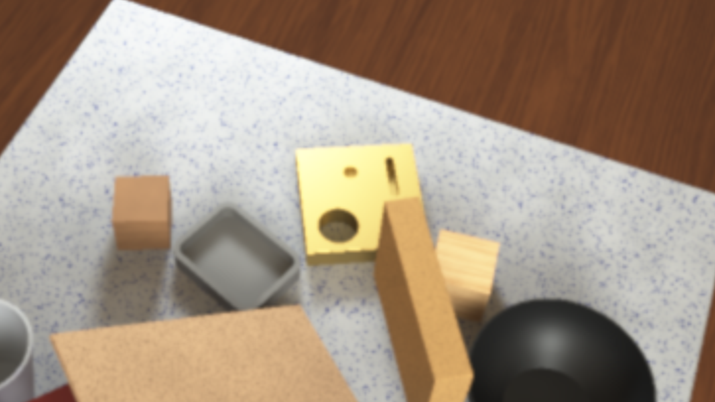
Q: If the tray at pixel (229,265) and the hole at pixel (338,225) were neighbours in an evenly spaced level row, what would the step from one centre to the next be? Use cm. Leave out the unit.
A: 9.9
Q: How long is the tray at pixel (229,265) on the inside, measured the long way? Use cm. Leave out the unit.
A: 9.2
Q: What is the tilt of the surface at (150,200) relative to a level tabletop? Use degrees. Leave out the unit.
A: 0
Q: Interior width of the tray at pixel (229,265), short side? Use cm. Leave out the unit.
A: 6.8
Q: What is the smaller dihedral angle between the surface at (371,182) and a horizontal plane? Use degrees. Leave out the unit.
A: 0
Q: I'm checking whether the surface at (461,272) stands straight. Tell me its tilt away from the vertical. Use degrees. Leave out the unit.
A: 90
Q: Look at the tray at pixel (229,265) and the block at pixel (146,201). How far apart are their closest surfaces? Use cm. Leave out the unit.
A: 0.8
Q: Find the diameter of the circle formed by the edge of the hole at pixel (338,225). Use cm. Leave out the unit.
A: 3.9
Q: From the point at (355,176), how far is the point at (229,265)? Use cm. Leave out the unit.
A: 15.2
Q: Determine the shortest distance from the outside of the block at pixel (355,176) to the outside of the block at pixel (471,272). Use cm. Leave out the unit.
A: 0.6
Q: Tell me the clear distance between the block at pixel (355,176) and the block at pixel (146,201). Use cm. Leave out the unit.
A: 12.3
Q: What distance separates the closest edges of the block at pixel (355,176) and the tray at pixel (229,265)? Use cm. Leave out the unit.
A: 0.7
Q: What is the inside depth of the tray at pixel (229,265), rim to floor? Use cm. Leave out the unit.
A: 1.6
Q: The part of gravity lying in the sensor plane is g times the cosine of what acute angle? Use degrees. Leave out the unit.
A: 56
